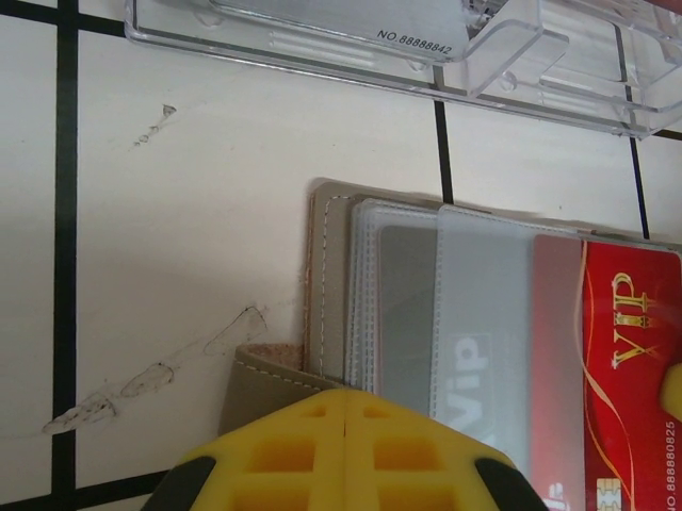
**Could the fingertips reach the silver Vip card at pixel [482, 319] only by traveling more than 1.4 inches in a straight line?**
Yes

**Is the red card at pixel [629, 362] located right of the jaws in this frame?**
Yes

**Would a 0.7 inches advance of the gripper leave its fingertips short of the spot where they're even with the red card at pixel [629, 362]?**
Yes

